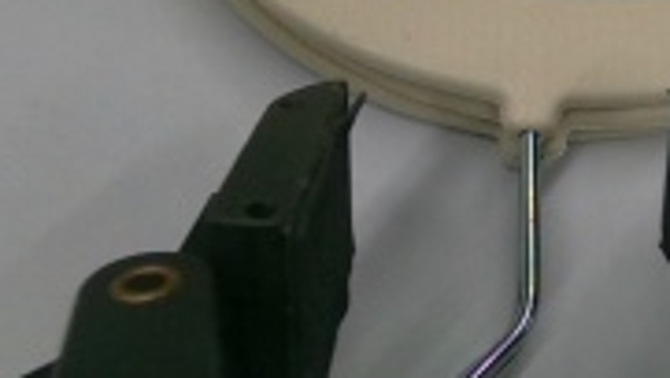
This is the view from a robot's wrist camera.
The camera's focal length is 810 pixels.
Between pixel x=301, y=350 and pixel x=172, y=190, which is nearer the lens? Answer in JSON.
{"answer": "pixel x=301, y=350"}
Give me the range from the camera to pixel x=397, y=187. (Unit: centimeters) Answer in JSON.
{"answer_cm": 13.0}
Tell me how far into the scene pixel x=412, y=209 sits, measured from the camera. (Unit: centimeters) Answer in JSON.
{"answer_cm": 12.8}
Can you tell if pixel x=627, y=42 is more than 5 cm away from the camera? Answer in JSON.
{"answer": true}
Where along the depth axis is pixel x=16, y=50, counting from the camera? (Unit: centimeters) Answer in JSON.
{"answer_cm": 14.4}
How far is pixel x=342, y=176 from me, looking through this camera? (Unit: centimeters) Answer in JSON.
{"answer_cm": 9.0}
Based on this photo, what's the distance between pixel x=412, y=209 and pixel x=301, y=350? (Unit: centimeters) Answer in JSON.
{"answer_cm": 5.7}
